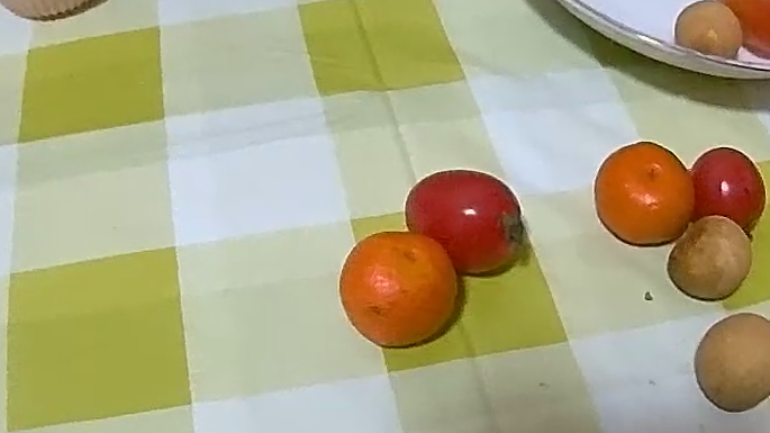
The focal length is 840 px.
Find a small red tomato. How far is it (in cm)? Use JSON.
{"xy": [470, 213], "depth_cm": 23.5}
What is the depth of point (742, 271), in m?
0.239
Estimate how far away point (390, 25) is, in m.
0.313
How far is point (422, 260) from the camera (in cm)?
22.5
